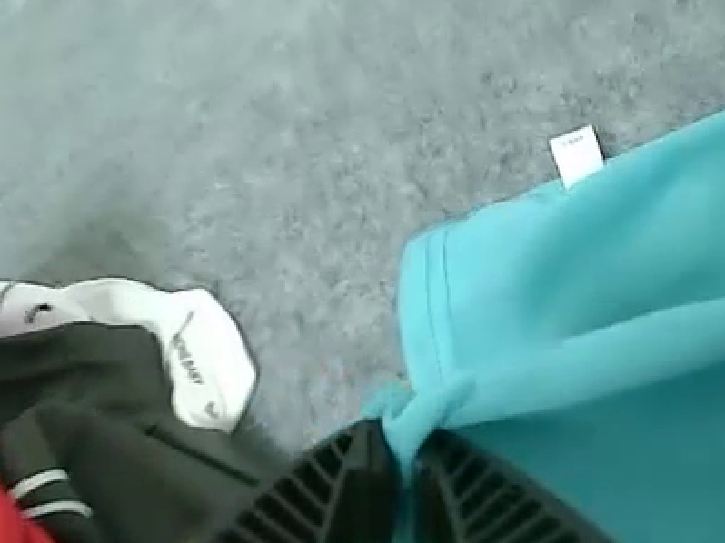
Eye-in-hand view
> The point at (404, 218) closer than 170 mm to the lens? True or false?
False
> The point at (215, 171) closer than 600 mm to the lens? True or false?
True
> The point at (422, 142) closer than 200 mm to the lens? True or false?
False
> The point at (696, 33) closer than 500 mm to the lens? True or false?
True
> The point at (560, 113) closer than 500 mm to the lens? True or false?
True
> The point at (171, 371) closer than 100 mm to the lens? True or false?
False
